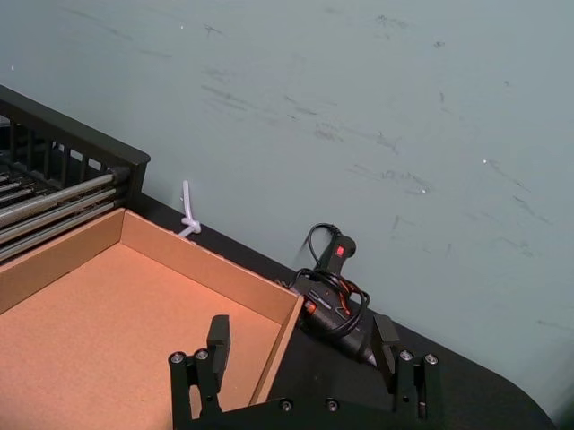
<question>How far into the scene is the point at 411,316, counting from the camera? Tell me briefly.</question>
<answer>Around 42.1 cm.</answer>
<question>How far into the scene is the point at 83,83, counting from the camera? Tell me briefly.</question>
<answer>Around 44.8 cm.</answer>
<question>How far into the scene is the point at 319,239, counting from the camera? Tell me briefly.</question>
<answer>Around 42.2 cm.</answer>
